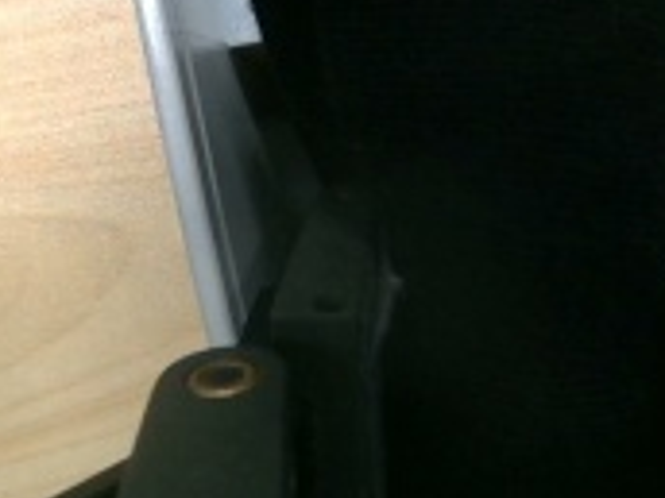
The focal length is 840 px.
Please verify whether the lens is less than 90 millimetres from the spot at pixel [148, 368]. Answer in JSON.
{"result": false}
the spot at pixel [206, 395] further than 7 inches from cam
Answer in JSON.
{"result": false}
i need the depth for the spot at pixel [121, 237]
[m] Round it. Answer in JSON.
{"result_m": 0.16}
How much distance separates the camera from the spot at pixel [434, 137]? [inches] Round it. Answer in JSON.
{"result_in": 3}
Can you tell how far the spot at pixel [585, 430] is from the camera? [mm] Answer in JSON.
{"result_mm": 83}
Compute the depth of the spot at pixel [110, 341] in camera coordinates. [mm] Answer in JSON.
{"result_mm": 168}
